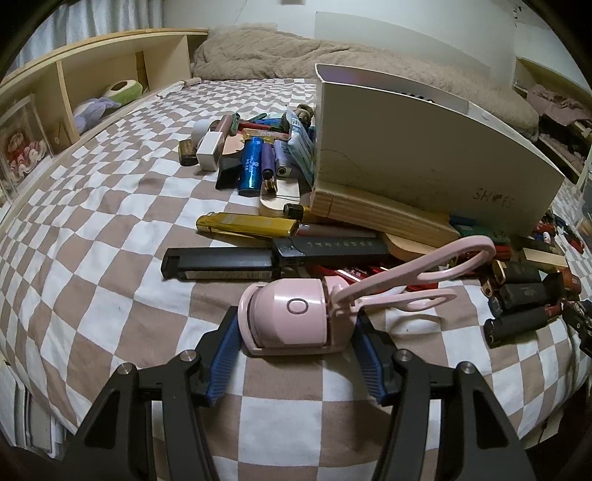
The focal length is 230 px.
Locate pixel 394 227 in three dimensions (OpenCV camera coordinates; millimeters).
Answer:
(70, -18, 147)

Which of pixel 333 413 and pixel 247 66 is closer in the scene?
pixel 333 413

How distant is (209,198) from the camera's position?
0.193 meters

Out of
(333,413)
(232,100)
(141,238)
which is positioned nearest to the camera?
(333,413)

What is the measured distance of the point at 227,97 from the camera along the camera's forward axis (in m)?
0.506

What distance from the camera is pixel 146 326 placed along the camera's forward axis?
104mm

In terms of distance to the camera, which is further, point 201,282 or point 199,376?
point 201,282

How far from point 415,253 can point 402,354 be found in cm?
8.4

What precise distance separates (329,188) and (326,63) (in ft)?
3.147

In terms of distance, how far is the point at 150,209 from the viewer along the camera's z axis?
0.579 feet

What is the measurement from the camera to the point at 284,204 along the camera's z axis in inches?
6.48

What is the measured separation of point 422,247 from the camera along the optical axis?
0.145m

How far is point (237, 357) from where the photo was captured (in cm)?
10.6

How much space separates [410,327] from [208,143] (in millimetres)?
257

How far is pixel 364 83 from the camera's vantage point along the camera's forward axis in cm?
28.6

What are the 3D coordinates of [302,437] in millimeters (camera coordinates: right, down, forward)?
(4, 87, 82)

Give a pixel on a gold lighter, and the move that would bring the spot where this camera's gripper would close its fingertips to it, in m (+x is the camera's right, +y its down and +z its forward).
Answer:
[248,225], offset (-0.031, -0.054, 0.020)

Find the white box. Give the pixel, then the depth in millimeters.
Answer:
[425,155], 137 millimeters

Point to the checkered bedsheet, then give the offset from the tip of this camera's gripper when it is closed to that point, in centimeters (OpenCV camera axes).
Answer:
(110,221), offset (-17.1, -6.5, 3.0)

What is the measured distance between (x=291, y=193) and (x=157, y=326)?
0.474 feet

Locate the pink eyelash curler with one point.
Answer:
(292, 318)
